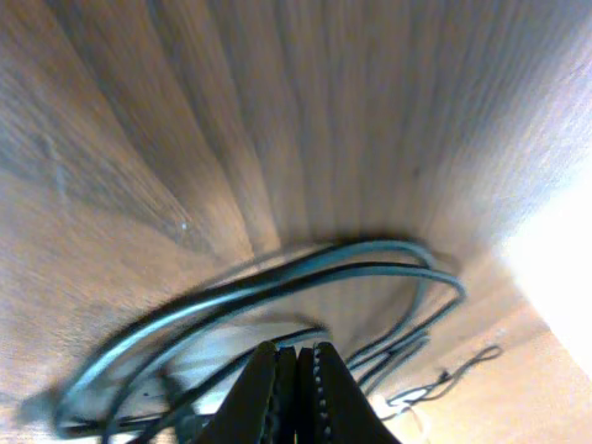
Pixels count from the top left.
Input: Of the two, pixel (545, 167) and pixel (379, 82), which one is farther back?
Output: pixel (545, 167)
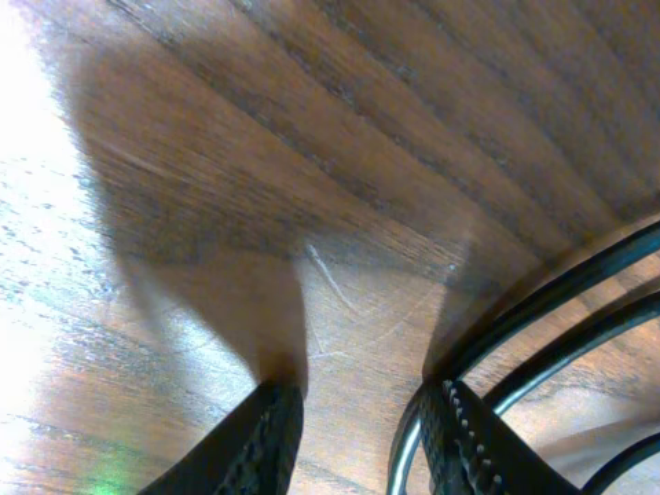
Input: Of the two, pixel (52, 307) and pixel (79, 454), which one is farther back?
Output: pixel (79, 454)
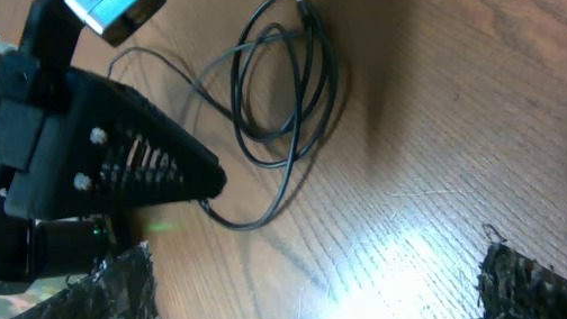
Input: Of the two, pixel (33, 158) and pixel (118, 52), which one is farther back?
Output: pixel (118, 52)
